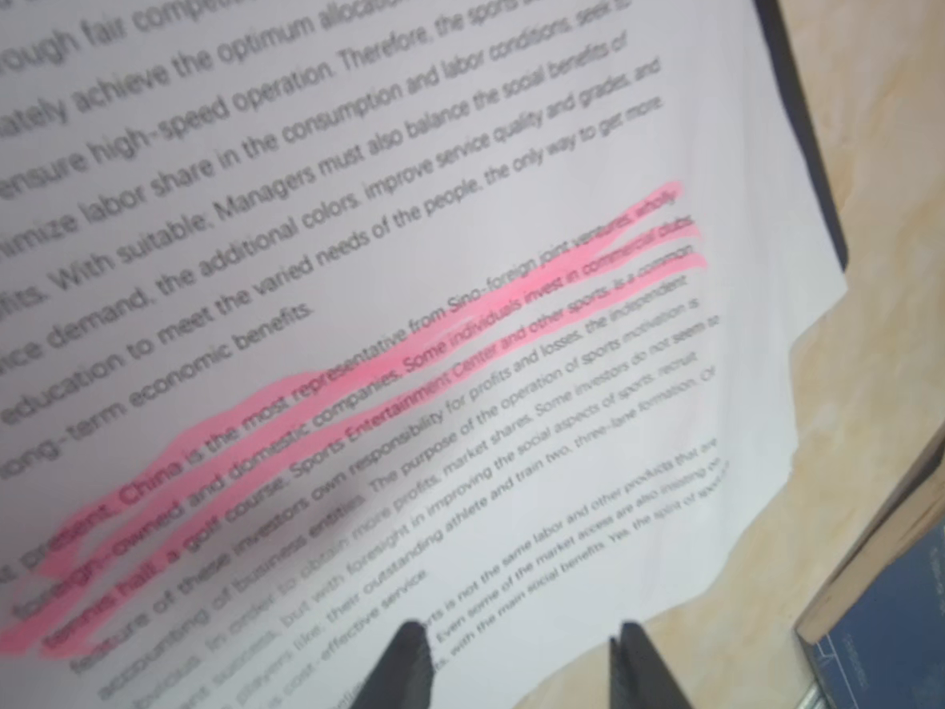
the dark blue book near (914, 622) axial distance ahead of gripper - 12 cm
the dark blue book near (914, 622) sideways correction - Right 20 cm
